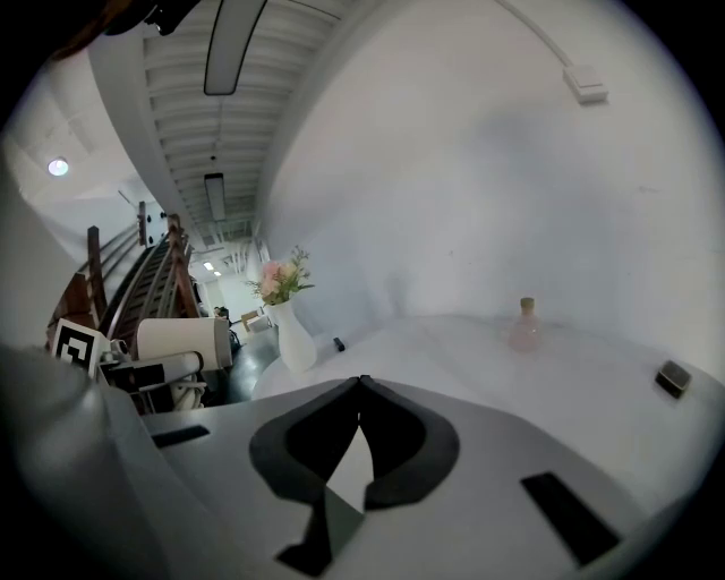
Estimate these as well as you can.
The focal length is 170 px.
> In three-dimensional space, how far apart are the surface at (266, 202) and the surface at (382, 173)? I need it in metres. Digits only.
1.924
> The surface at (292, 178) closer than the surface at (266, 202)? Write 1 for yes and 0 for no.
1
> Camera-to-surface at (292, 317) range? I need it in metres. Digits only.
0.449
> checking depth order, the surface at (303, 296) or the surface at (482, 313) nearer the camera?
surface at (482, 313)
> depth of the surface at (382, 173)
I need it in metres. Digits only.
0.589
> Looking at this photo, what's the depth of the surface at (444, 214)? I need it in metres. Digits only.
0.475
